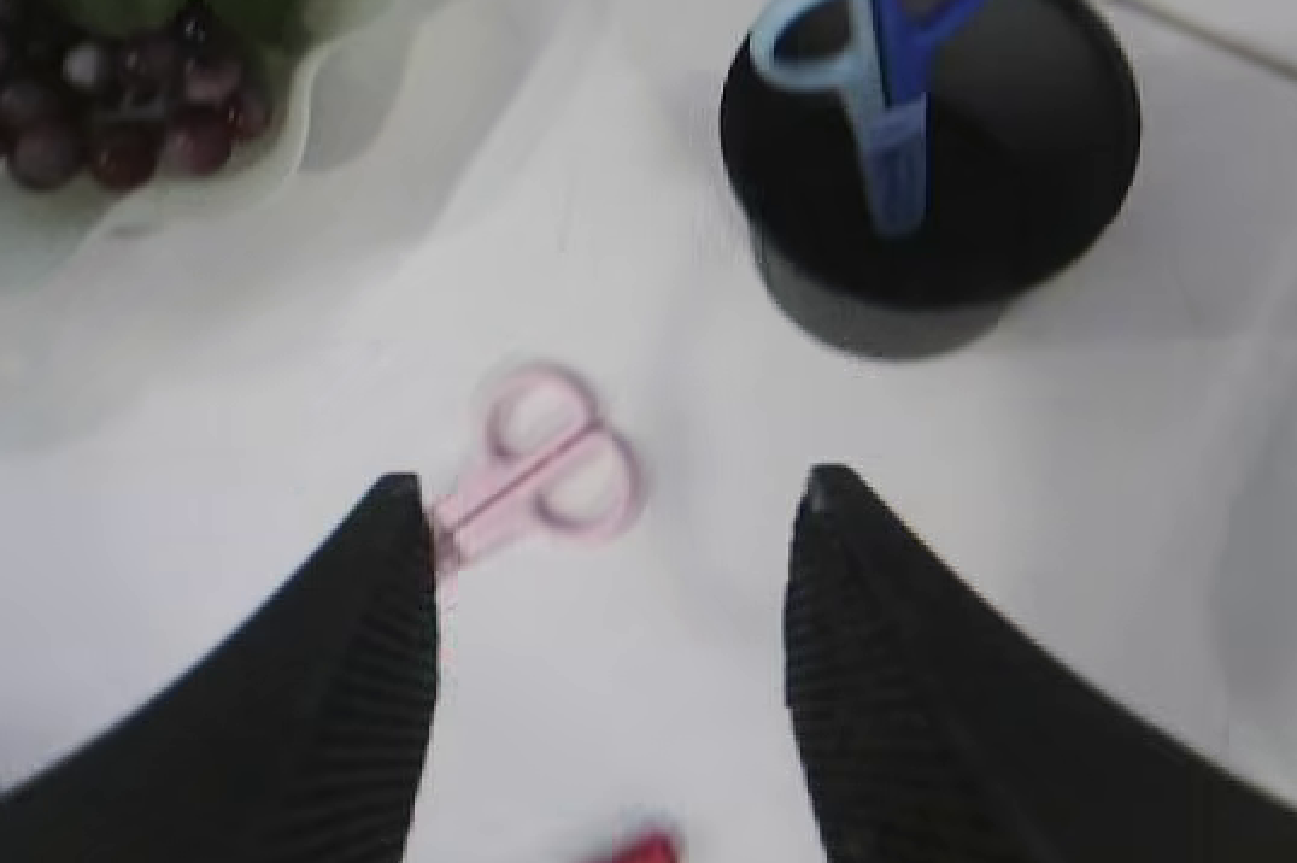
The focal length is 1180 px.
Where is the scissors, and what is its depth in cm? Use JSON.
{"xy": [878, 73], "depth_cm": 25.8}
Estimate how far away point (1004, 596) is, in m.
0.315
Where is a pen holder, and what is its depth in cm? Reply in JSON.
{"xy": [1033, 90], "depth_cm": 27.4}
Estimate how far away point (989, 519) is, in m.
0.319
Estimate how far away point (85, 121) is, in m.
0.346
